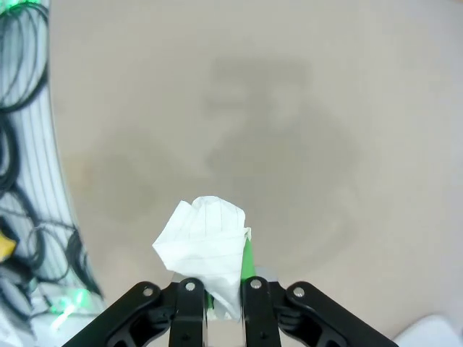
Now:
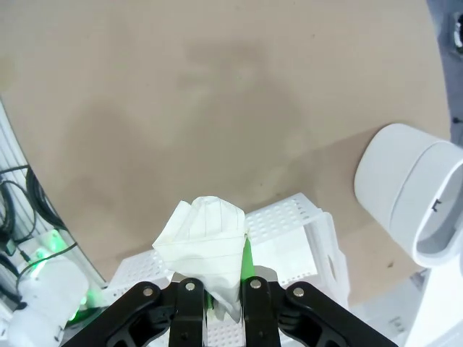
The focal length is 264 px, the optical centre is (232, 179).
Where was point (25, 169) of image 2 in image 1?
[69, 229]
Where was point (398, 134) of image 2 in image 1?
[432, 333]
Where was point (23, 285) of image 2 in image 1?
[41, 328]
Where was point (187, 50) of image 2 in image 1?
[305, 249]
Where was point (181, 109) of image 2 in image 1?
hidden
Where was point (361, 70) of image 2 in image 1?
[431, 280]
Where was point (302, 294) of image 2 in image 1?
on the gripper
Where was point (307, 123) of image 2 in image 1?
[371, 317]
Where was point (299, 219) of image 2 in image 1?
out of view
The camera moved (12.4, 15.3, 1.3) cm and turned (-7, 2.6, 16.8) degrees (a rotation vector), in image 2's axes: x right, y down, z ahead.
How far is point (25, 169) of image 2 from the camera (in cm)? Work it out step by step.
In image 1: (69, 229)
Lens distortion: too large to triangulate
Depth by eye ≈ 41.6 cm
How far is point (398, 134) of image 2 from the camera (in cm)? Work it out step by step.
In image 1: (432, 333)
Lens distortion: too large to triangulate
Depth by eye ≈ 26.7 cm
